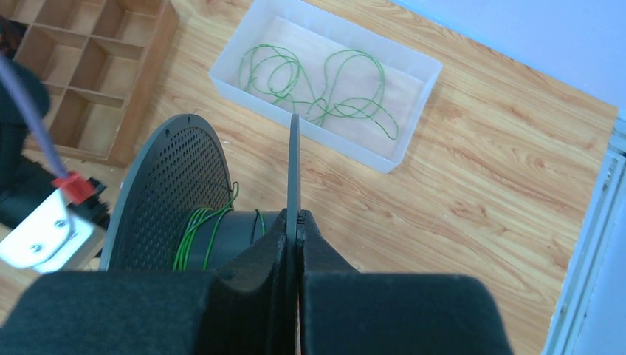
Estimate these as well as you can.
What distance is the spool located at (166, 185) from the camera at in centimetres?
14.8 centimeters
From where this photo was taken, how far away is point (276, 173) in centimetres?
46.6 centimeters
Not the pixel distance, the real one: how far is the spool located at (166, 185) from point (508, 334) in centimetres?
48.5 centimeters
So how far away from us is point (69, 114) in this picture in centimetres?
44.6 centimeters
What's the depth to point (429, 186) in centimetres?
47.0 centimeters
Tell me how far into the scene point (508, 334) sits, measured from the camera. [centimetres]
42.7 centimeters
